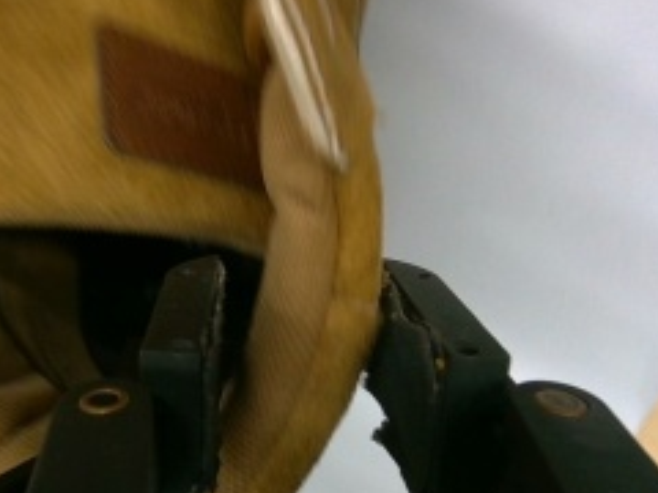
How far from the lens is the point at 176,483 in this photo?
0.244 ft

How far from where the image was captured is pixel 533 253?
24.0cm

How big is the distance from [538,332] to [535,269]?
0.025 meters

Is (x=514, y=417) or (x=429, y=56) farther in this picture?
(x=429, y=56)

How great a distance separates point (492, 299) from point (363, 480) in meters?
0.090

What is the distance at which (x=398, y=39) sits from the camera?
225 mm

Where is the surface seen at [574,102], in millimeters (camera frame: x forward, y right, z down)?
(234, 88, -52)

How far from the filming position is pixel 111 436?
0.061 meters

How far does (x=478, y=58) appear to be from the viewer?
229mm

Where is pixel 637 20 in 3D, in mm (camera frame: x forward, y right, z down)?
(232, 108, -81)

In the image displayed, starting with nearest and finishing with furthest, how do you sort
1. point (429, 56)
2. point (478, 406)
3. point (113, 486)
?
point (113, 486) < point (478, 406) < point (429, 56)

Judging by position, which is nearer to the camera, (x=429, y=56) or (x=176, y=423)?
(x=176, y=423)

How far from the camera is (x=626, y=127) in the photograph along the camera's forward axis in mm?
237

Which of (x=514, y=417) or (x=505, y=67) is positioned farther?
(x=505, y=67)

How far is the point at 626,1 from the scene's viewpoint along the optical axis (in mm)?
231

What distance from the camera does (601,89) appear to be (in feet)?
0.768

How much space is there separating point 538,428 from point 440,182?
0.171 metres

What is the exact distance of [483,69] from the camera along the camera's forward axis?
0.229m

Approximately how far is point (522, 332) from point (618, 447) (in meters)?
0.183

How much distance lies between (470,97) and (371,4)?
0.163ft

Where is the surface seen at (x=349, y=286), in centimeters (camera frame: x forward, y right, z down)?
(8.7, 0.3, 0.6)

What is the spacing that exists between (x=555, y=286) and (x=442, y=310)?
168 millimetres

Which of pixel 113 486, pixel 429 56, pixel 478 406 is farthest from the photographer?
pixel 429 56
